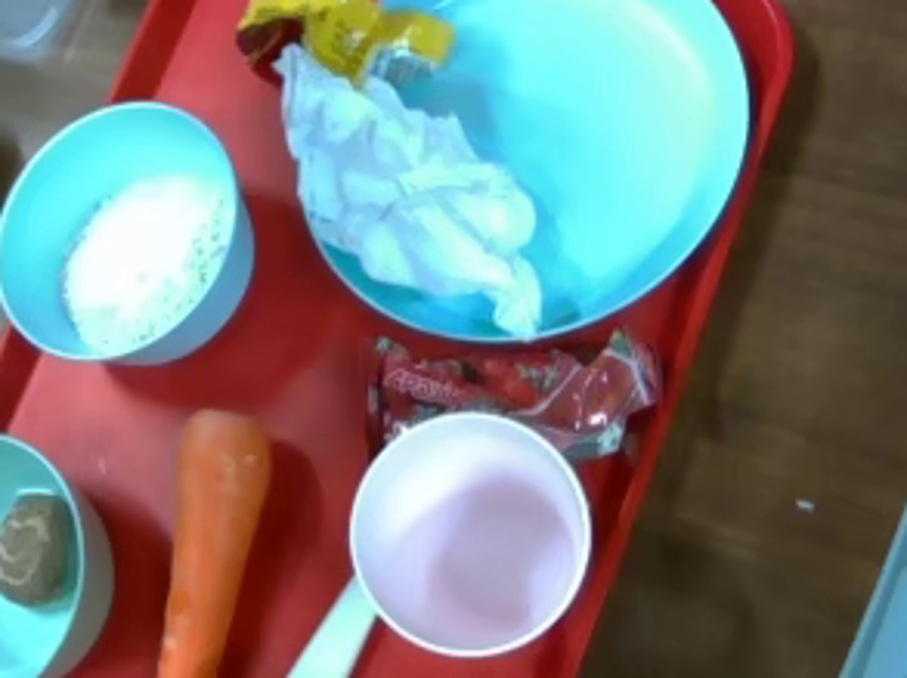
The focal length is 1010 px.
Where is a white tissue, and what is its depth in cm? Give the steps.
Pixel: (416, 208)
Edges: (366, 267), (449, 119)
Size in pixels = √((449 − 366)² + (267 − 119)²) = 170 px
Physical size ≈ 6.8 cm
Distance from the camera = focal length × physical size / size in pixels = 1010 × 6.8 / 170 = 40.4 cm
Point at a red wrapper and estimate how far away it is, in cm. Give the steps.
Pixel: (568, 397)
Edges: (369, 402), (654, 394)
Size in pixels = √((654 − 369)² + (402 − 394)²) = 285 px
Physical size ≈ 10.7 cm
Distance from the camera = focal length × physical size / size in pixels = 1010 × 10.7 / 285 = 37.9 cm
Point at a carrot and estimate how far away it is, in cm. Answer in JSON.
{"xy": [224, 447], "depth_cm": 39.8}
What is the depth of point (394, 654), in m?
0.397
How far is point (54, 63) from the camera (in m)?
0.528
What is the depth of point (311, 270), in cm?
44.9
